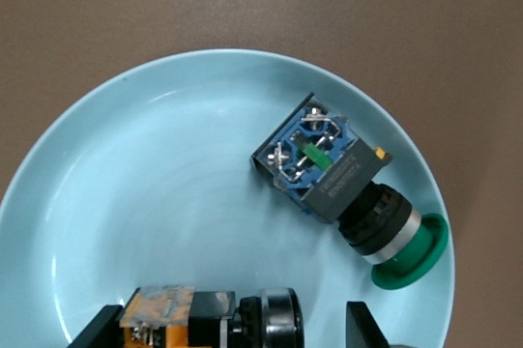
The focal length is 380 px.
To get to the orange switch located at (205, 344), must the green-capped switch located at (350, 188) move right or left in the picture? left
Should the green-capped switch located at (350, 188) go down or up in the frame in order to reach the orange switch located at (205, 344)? down
